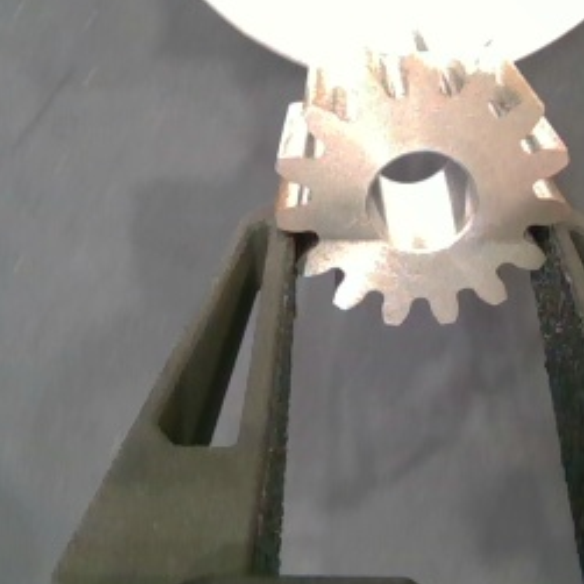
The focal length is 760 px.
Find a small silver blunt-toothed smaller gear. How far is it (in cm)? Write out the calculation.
Pixel: (403, 226)
Opposite edges: (281, 188), (550, 178)
Size in the image = √((550 - 281)² + (188 - 178)²) = 269 px
Physical size ≈ 3.9 cm
Distance from the camera = focal length · physical size / size in the image = 760 · 3.9 / 269 = 11.0 cm
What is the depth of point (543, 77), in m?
0.204
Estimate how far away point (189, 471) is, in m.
0.073
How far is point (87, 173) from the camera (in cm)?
20.1
